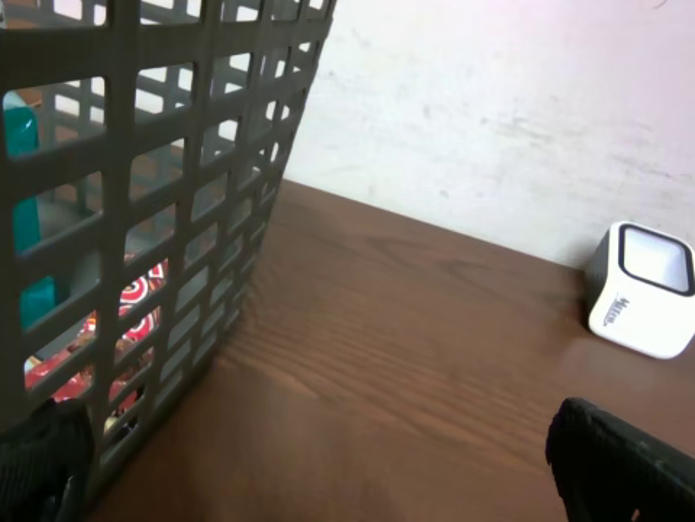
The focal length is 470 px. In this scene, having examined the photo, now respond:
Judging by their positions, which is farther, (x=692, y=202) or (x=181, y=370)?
(x=692, y=202)

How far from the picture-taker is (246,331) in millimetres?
361

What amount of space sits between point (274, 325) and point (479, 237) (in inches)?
13.42

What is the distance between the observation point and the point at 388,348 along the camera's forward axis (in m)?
0.388

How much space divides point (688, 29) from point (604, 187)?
166 mm

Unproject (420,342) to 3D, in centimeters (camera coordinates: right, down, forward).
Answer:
(6.1, 6.9, 40.4)

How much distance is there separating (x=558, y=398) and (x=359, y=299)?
0.594ft

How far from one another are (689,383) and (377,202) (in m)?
0.376

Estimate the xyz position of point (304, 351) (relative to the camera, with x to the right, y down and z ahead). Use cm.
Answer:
(-3.3, 6.9, 35.9)

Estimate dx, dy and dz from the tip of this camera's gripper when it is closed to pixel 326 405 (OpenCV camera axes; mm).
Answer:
(-7, 65, 226)

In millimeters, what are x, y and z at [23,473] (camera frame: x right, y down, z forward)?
(-51, 33, 70)

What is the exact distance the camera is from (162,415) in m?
0.275

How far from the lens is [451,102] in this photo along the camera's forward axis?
0.547 metres

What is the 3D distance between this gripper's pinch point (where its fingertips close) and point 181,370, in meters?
0.198

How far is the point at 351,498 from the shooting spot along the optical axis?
0.268m

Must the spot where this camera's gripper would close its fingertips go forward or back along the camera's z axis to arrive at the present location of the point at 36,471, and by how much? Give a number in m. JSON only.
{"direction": "back", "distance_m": 0.022}

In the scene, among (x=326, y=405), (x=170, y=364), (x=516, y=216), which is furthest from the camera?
(x=516, y=216)

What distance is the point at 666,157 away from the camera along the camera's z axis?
0.531 meters

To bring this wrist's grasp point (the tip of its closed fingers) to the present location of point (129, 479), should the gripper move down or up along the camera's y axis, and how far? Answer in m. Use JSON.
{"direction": "down", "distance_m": 0.083}

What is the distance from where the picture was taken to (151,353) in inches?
8.69

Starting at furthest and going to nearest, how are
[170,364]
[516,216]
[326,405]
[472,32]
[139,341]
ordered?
[516,216], [472,32], [326,405], [170,364], [139,341]

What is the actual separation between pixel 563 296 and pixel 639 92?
226 millimetres

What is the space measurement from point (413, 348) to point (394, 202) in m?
0.266

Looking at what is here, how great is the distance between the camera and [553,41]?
0.501 metres

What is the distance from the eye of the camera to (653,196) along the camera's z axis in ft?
1.811

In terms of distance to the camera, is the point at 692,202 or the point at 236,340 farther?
the point at 692,202

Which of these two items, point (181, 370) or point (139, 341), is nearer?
point (139, 341)
